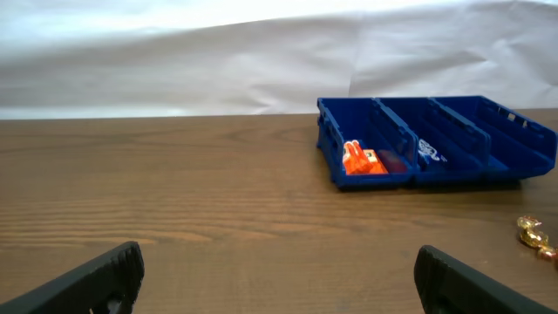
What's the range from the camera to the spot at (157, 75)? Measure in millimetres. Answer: 547 millimeters
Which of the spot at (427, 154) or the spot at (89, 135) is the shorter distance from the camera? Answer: the spot at (427, 154)
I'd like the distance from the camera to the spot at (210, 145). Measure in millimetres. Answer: 499 millimeters
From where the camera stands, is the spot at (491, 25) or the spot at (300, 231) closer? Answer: the spot at (300, 231)
